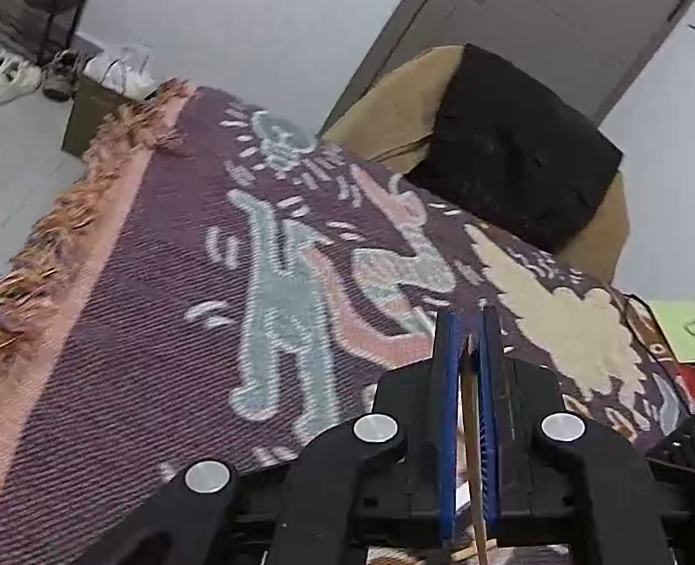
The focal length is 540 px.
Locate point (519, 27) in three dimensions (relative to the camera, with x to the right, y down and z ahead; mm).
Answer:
(568, -862, 1624)

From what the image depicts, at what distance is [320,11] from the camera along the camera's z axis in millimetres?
1626

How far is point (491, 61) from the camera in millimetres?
755

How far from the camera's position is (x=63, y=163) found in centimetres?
135.8

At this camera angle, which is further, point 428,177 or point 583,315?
point 428,177

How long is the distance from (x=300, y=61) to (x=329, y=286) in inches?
59.25

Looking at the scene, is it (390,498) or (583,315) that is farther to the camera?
(583,315)

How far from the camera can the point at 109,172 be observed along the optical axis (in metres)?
0.391

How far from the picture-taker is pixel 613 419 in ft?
1.629

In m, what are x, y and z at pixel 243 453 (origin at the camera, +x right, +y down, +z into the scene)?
(-0.061, 0.098, 0.295)

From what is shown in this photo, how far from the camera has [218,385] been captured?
320 millimetres

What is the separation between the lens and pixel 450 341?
0.354 ft

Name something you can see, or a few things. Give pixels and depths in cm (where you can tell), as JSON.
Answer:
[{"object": "thin pale wooden chopstick", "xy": [472, 468]}, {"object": "blanket", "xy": [155, 310], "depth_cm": 33.3}]

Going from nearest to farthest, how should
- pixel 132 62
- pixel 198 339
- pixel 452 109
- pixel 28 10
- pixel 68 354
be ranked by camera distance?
1. pixel 68 354
2. pixel 198 339
3. pixel 452 109
4. pixel 132 62
5. pixel 28 10

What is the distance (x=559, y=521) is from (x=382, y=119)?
0.693 metres

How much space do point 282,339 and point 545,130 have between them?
569 millimetres

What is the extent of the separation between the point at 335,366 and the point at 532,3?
166.0 cm

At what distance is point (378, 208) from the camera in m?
0.577
